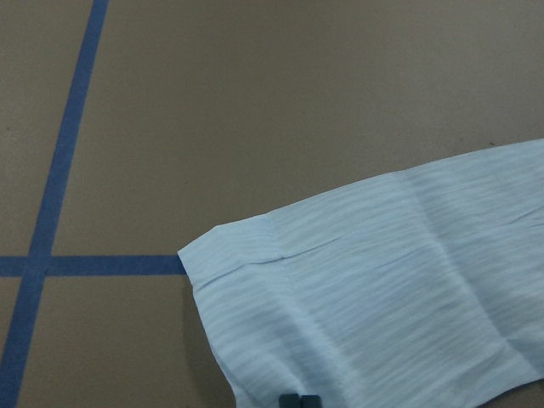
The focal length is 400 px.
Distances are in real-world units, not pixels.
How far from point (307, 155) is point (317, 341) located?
104 millimetres

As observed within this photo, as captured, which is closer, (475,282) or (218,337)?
(218,337)

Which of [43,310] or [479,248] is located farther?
[479,248]

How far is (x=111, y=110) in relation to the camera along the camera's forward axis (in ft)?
0.751

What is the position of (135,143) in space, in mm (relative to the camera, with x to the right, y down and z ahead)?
(-76, -35, 220)

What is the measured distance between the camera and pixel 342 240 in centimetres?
20.6

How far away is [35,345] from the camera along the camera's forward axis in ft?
0.541

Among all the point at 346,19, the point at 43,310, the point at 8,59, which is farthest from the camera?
the point at 346,19

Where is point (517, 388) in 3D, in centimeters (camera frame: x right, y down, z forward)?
(11.3, 8.4, 18.1)

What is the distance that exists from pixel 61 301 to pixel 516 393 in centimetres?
21.0

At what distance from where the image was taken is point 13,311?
0.558 ft

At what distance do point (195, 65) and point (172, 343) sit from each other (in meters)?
0.172

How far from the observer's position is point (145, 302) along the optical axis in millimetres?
179

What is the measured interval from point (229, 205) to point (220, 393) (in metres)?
0.090

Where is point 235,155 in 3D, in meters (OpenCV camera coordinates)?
(-0.021, -0.029, 0.224)

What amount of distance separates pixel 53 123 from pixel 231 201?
10.9cm

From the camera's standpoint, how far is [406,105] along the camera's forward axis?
0.261m

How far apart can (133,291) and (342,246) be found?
0.104 metres

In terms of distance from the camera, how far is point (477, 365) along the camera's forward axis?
183mm

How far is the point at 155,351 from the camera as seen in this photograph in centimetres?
17.0

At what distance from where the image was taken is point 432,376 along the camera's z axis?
0.585 ft

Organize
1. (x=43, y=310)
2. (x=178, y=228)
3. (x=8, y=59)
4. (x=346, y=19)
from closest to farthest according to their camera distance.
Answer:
1. (x=43, y=310)
2. (x=178, y=228)
3. (x=8, y=59)
4. (x=346, y=19)

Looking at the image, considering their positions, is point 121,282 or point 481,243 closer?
point 121,282
